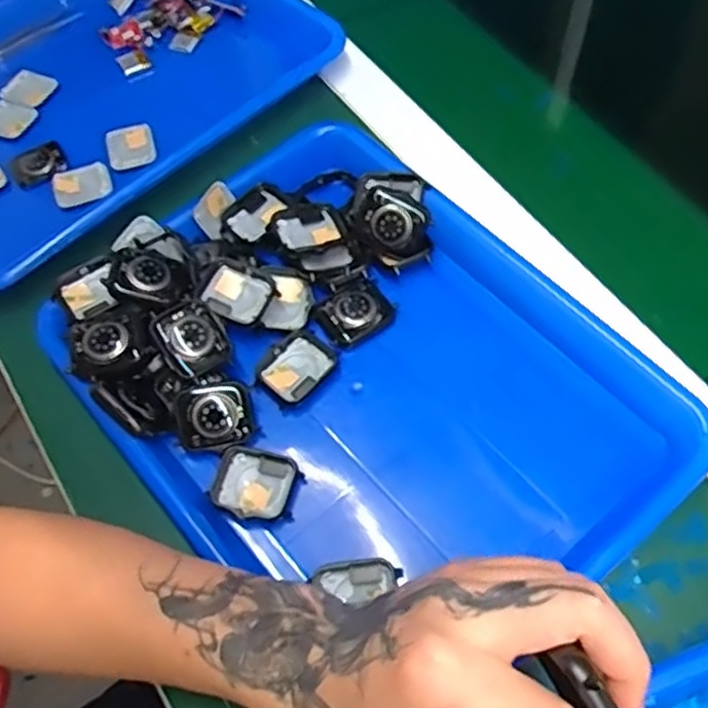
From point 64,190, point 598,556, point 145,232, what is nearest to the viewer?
point 598,556

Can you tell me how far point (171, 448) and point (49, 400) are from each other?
0.550 feet

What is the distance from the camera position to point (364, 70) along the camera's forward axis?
53.6 centimetres

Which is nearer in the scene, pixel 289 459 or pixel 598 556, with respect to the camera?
pixel 598 556

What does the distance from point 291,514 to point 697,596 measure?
215 millimetres

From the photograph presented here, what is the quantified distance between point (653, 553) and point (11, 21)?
1.949 feet

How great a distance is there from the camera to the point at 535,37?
0.88m

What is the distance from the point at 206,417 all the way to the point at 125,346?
0.06 metres

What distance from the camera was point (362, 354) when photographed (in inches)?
16.62

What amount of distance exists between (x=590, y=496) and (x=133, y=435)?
25.0 cm

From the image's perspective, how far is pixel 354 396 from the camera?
412mm

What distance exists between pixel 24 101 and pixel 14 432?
2.752 feet

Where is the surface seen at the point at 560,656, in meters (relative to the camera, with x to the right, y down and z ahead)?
(0.065, 0.095, 0.213)

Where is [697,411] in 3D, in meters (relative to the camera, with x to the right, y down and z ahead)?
(0.181, 0.031, 0.365)

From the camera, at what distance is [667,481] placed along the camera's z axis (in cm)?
35.4

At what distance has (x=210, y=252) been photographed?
0.45 m

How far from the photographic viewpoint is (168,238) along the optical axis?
432 mm

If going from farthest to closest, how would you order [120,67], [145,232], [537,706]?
[120,67] → [145,232] → [537,706]

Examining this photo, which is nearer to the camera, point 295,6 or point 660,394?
point 660,394

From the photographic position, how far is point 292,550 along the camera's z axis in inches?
14.67

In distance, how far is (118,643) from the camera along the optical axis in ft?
0.98

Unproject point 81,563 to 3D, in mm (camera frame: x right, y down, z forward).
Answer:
(-127, 98, 325)

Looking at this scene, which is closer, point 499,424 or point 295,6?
point 499,424
